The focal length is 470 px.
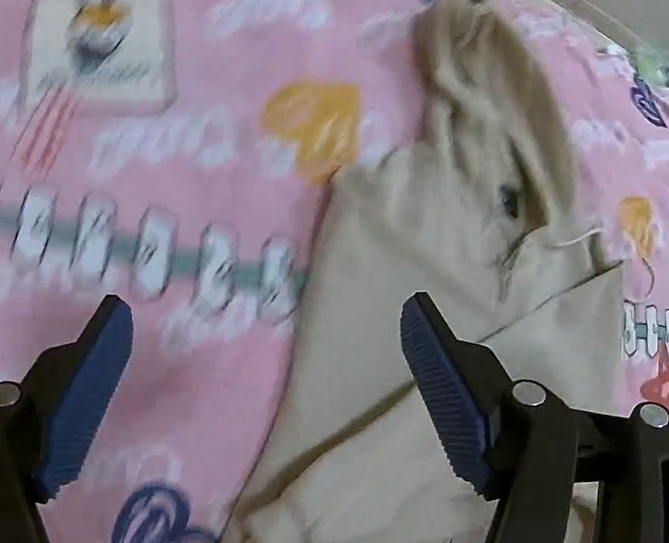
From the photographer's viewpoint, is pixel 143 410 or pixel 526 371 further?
pixel 526 371

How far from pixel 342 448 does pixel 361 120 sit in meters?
0.359

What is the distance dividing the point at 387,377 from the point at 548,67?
56.3 centimetres

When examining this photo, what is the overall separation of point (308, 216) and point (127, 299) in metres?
0.198

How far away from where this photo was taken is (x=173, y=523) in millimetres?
383

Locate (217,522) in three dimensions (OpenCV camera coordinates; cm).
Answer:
(-10.2, 24.8, 39.6)

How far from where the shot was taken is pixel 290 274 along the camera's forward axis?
1.509 feet

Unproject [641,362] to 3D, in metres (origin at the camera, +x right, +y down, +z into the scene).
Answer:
(0.501, 0.169, 0.634)

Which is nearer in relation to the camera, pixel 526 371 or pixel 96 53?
pixel 96 53

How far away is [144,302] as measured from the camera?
403 mm

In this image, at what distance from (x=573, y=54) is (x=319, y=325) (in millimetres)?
670

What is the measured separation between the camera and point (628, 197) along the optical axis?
2.242 ft

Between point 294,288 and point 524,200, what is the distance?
33.4 cm

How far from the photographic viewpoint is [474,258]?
54.1cm

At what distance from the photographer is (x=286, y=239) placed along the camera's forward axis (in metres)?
0.463

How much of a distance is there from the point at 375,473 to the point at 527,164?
42.4 cm

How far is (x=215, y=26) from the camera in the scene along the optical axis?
0.479 metres

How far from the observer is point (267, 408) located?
0.434 meters

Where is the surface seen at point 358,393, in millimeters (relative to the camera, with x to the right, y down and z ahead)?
(26, 124, 465)

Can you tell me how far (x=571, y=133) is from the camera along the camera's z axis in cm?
65.6
